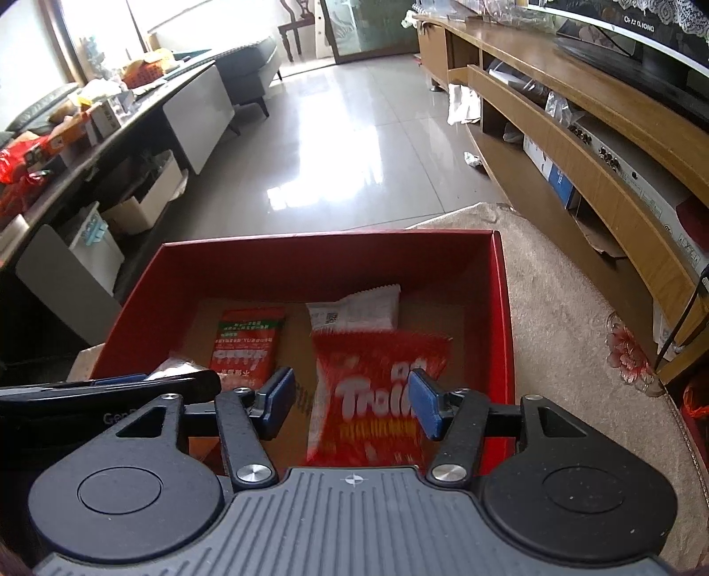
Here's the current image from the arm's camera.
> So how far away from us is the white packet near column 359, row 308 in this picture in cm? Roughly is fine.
23
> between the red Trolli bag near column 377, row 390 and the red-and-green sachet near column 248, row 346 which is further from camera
red-and-green sachet
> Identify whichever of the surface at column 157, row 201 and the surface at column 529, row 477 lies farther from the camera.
surface at column 157, row 201
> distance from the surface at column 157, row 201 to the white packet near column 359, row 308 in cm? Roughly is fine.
77
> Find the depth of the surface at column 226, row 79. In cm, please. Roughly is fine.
118
